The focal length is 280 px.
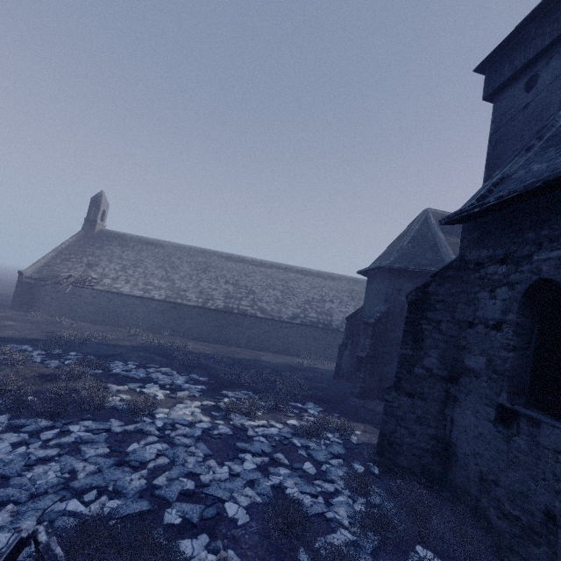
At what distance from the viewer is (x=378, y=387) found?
1518 centimetres

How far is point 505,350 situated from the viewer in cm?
601

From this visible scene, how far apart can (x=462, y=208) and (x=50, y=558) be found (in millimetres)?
10568

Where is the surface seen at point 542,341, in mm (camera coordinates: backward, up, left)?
(-5621, -1221, -5243)

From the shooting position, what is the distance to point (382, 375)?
49.8 ft

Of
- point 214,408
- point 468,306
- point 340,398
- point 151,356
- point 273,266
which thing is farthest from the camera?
point 273,266

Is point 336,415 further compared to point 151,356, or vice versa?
point 151,356

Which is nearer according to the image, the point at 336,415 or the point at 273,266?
the point at 336,415

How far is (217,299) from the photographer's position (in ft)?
85.3

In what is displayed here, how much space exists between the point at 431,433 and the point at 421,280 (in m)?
9.34

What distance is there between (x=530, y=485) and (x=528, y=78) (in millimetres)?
12515

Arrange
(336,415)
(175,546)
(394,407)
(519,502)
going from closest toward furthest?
(175,546), (519,502), (394,407), (336,415)

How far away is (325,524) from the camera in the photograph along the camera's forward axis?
214 inches

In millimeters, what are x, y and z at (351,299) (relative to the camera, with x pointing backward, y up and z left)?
(-30188, -2028, -7688)

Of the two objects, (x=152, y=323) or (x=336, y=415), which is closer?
(x=336, y=415)

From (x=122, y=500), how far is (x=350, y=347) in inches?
598

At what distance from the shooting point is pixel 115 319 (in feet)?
79.3

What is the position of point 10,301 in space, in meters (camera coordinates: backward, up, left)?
(-27.97, -2.05, 26.96)

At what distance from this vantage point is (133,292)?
24562mm

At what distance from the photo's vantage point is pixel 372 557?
475 centimetres

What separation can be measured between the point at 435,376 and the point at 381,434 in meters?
2.22

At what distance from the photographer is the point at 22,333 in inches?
631

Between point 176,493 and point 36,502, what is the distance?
224 centimetres
